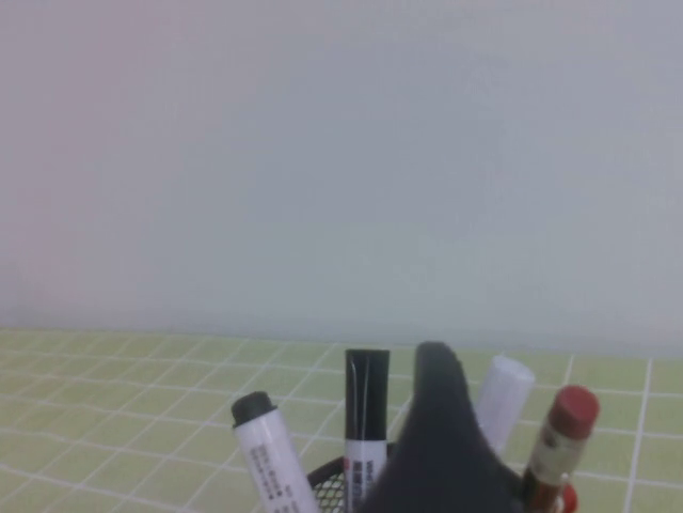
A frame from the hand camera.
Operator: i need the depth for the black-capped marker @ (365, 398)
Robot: Around 23.9 centimeters.
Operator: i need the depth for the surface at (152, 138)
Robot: Around 53.2 centimeters.
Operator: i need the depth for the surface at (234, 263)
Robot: Around 55.7 centimeters.
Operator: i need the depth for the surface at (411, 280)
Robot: Around 49.5 centimeters.
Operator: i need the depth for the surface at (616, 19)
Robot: Around 37.5 centimeters.
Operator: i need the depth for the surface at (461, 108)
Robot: Around 42.2 centimeters.
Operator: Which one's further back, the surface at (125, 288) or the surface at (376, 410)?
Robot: The surface at (125, 288).
